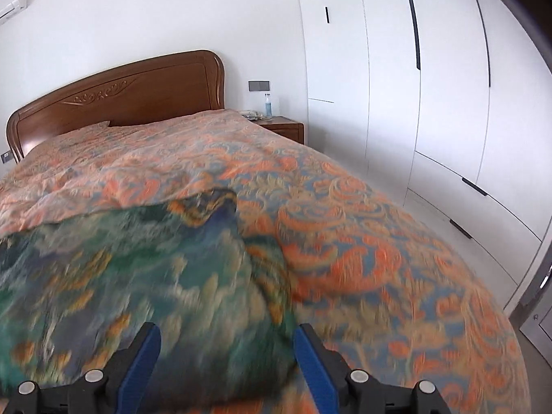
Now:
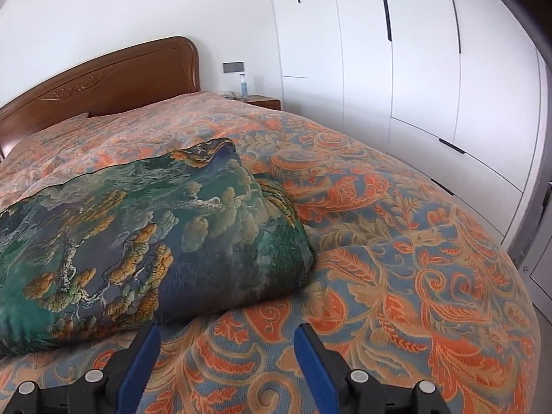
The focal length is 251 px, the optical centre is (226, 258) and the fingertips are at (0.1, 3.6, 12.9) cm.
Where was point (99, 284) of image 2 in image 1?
[73, 370]
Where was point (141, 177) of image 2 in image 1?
[132, 233]
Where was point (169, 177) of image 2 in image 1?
[158, 239]
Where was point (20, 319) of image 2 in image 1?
[8, 378]
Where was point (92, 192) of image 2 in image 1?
[83, 243]
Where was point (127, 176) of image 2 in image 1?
[119, 229]
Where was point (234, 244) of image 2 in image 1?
[204, 353]
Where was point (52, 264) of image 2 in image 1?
[34, 332]
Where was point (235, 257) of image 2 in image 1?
[204, 367]
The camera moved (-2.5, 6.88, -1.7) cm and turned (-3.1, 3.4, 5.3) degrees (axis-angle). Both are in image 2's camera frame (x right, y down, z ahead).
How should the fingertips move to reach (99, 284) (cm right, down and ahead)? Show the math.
In image 1: (73, 370)
Lens distortion: too large to triangulate
Estimated depth: about 17.0 cm
Right of the camera: about -9.6 cm
Down from the camera: about 2.0 cm
Offset = (right, down, depth) - fingertips = (-9.6, 2.0, 17.0) - (0.1, 3.6, 12.9) = (-9.7, -1.6, 4.1) cm
Between the fingers? no
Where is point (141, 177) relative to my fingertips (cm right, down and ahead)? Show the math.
In image 1: (132, 233)
Lens distortion: too large to triangulate
Estimated depth: about 29.7 cm
Right of the camera: about -10.9 cm
Down from the camera: about -10.4 cm
Offset = (right, down, depth) - fingertips = (-10.9, -10.4, 29.7) - (0.1, 3.6, 12.9) = (-11.0, -14.0, 16.8) cm
Between the fingers? no
